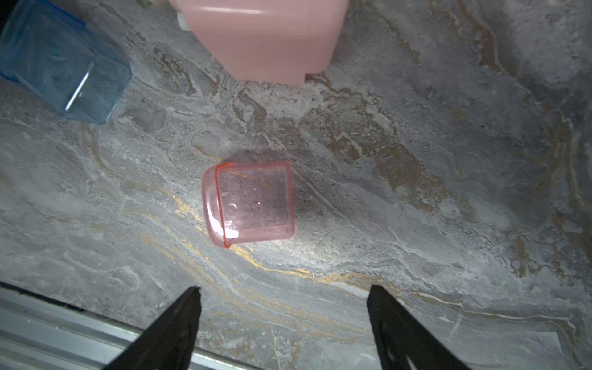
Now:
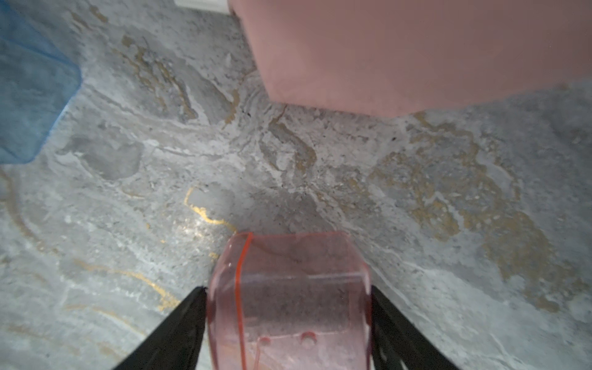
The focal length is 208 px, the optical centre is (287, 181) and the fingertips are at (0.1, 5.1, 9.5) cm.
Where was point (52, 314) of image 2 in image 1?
[116, 216]
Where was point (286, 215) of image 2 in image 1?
[250, 150]
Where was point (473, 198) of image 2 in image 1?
[366, 135]
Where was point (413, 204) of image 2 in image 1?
[328, 140]
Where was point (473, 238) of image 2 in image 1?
[369, 161]
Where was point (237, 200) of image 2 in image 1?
[221, 141]
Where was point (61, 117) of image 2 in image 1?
[121, 96]
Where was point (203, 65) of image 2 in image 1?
[199, 62]
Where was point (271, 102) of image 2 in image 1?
[237, 81]
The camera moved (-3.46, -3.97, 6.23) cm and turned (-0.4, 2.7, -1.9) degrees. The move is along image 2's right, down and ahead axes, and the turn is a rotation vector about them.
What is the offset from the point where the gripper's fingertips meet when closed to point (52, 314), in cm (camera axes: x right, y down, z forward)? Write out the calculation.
Match in image 1: (116, 216)
Lens distortion: small
Corrected for the turn = (116, 216) rotated by (0.4, -2.7, 1.9) degrees = (98, 210)
Shift in y = 210 - 314 = -104 px
Pixels from centre = 210 - 181 = 29 px
Depth = (focal length * move down - pixels from centre * move ahead) / shift = (208 * (-3.97) - 29 * 6.23) / (-104) = (-825.76 - 180.67) / (-104) = -1006.43 / (-104) = 9.7 cm
Right of the camera ~ -11.0 cm
Down from the camera ~ 5.8 cm
From the fingertips = (right, down, depth) - fingertips = (-11.0, 5.8, 9.7) - (0.1, 5.1, 9.5) = (-11.1, 0.7, 0.2) cm
Is that point where the fingertips would close? no
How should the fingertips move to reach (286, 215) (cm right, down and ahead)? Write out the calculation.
Match in image 1: (250, 150)
Lens distortion: small
Corrected for the turn = (250, 150) rotated by (0.4, -2.7, 1.9) degrees = (241, 147)
Shift in y = 147 - 215 = -68 px
Pixels from centre = 147 - 181 = -34 px
Depth = (focal length * move down - pixels from centre * move ahead) / shift = (208 * (-3.97) - (-34) * 6.23) / (-68) = (-825.76 - (-211.82)) / (-68) = -613.94 / (-68) = 9.0 cm
Right of the camera = (x - centre x) * depth / focal length = (286 - 287) * 9.0 / 208 = 0.0 cm
Down from the camera = (y - centre y) * depth / focal length = (215 - 181) * 9.0 / 208 = 1.5 cm
From the fingertips = (right, down, depth) - fingertips = (0.0, 1.5, 9.0) - (0.1, 5.1, 9.5) = (-0.1, -3.6, -0.5) cm
Is that point where the fingertips would close? no
